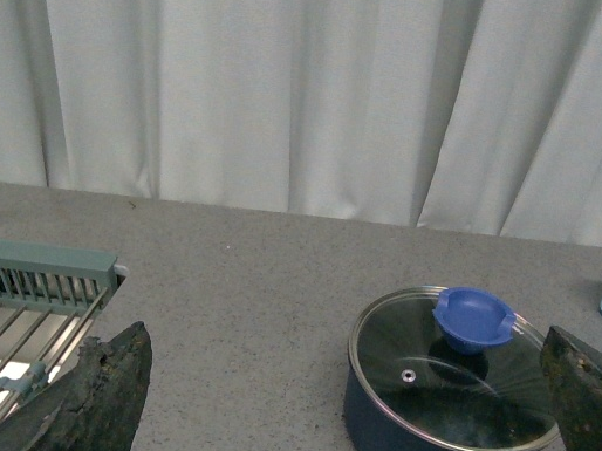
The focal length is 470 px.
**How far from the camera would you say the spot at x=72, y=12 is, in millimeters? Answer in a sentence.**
From the lens, the spot at x=72, y=12 is about 599 millimetres away.

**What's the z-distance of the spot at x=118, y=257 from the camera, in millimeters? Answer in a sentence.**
The camera is separated from the spot at x=118, y=257 by 598 millimetres.

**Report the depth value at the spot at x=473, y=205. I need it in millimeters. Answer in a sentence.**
The camera sees the spot at x=473, y=205 at a depth of 682 millimetres.

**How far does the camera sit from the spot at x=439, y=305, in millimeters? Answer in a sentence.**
The distance from the camera to the spot at x=439, y=305 is 350 millimetres.

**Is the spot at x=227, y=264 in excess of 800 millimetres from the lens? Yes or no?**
No.

